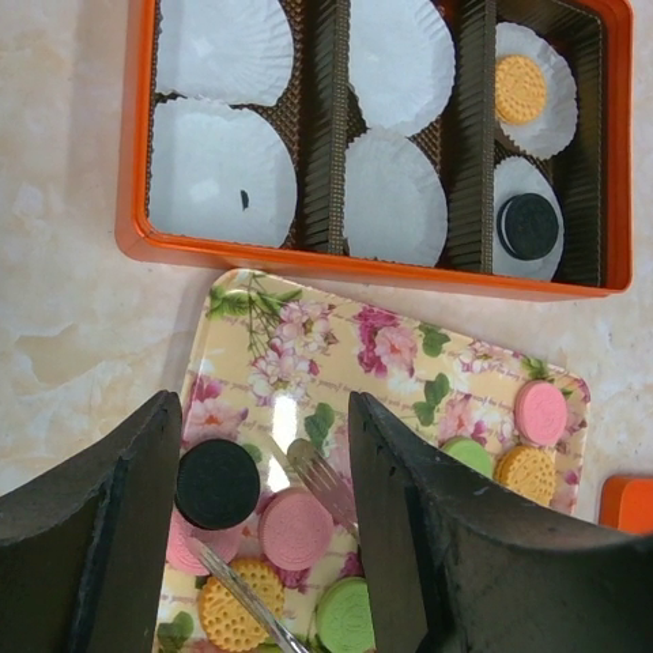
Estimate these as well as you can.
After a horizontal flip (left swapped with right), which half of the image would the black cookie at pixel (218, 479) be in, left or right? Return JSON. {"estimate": "right"}
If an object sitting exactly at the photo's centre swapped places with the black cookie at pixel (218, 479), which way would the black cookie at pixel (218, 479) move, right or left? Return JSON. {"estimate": "right"}
